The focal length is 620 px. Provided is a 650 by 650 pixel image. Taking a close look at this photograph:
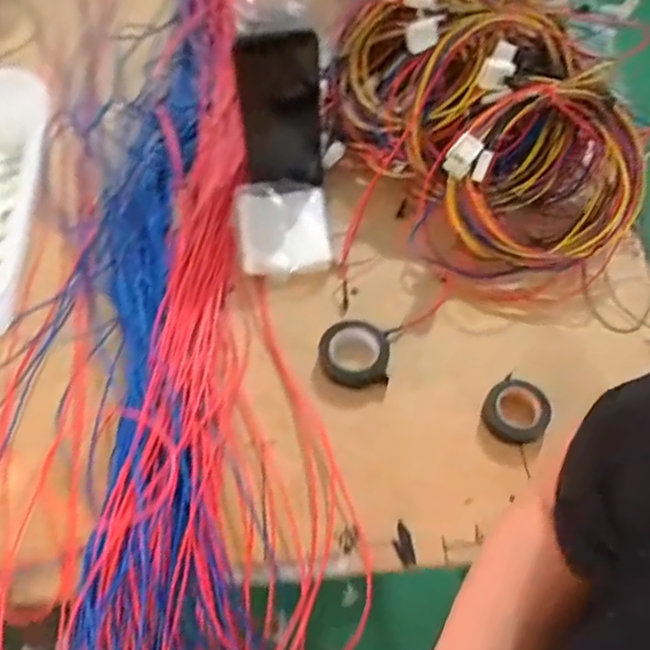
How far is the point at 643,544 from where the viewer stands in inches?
13.07

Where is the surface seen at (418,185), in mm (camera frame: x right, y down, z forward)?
(91, -135, 632)

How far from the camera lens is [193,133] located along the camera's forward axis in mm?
706

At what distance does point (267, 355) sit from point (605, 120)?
1.198 ft

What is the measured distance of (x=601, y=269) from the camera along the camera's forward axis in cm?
58.3

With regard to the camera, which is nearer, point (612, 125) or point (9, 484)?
point (9, 484)

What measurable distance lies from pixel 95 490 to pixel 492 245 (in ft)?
1.34

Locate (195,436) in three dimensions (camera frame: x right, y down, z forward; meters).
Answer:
(-0.107, 0.093, 0.498)

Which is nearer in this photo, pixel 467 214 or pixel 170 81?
pixel 467 214

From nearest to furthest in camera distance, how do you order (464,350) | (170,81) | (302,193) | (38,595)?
(38,595) → (464,350) → (302,193) → (170,81)

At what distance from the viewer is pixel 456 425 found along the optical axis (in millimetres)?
525

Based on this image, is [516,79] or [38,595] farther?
[516,79]

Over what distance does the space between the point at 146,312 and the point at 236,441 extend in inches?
5.87

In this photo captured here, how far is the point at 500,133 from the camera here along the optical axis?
1.945ft

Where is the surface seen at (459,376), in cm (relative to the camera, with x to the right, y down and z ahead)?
(11.7, 4.6, 54.7)

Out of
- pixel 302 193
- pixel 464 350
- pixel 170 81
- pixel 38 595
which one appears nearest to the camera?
pixel 38 595

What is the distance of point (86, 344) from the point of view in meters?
0.55

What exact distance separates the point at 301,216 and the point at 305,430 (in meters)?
0.22

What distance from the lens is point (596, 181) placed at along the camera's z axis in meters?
0.65

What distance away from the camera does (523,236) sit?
2.025 ft

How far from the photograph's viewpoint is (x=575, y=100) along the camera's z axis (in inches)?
22.67

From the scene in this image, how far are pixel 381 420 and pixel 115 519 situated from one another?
0.759 ft

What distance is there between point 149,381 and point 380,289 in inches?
9.28
